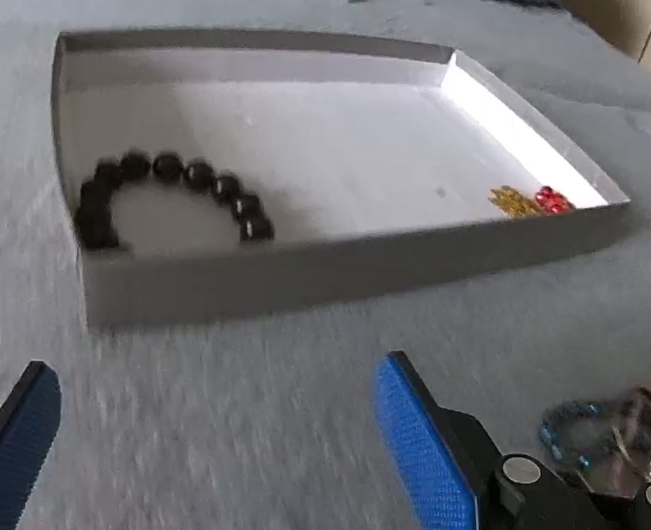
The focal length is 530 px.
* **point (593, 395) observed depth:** 0.210 metres
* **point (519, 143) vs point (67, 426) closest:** Point (67, 426)
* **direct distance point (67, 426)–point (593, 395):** 0.208 metres
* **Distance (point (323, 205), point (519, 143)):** 0.176 metres
